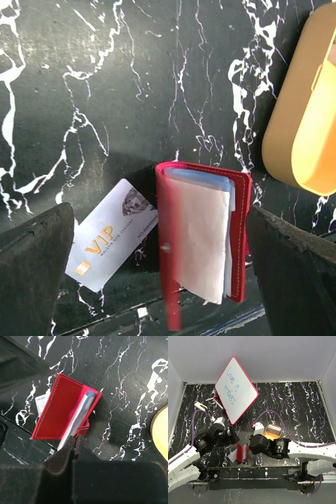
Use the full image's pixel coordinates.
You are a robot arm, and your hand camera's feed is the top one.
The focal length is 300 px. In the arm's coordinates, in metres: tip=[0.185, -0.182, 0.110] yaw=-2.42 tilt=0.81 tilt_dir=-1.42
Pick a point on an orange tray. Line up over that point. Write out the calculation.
Orange tray: at (320, 120)
Spot straight below the gripper: (97, 170)
Offset right in the image ≈ 0.254 m
Offset up in the image ≈ 0.033 m
Image right, in the arm's axes = (cos(yaw), sin(yaw)) = (cos(-2.42), sin(-2.42)) = (-0.751, -0.661)
Image up, in the arm's axes = (-sin(yaw), cos(yaw)) = (0.661, -0.751)
Move = offset right × image right + offset up × image up = 0.254 × (-0.751, -0.661) + 0.033 × (0.661, -0.751) = (-0.169, -0.193) m
Goal = tip + move = (0.185, -0.182) + (-0.169, -0.193) = (0.016, -0.375) m
Distance to move = √((-0.169)² + (-0.193)²) = 0.257 m
Lined up to begin with (within 0.02 m)? 0.257 ≥ 0.02, so no
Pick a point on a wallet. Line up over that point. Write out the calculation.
Wallet: at (201, 232)
Spot straight below the gripper: (97, 170)
Offset right in the image ≈ 0.056 m
Offset up in the image ≈ -0.040 m
Image right, in the arm's axes = (cos(yaw), sin(yaw)) = (cos(-2.42), sin(-2.42)) = (-0.751, -0.661)
Image up, in the arm's axes = (-sin(yaw), cos(yaw)) = (0.661, -0.751)
Move = offset right × image right + offset up × image up = 0.056 × (-0.751, -0.661) + (-0.040) × (0.661, -0.751) = (-0.068, -0.007) m
Goal = tip + move = (0.185, -0.182) + (-0.068, -0.007) = (0.117, -0.189) m
Distance to move = √((-0.068)² + (-0.007)²) = 0.068 m
Lined up to begin with (within 0.02 m)? 0.068 ≥ 0.02, so no
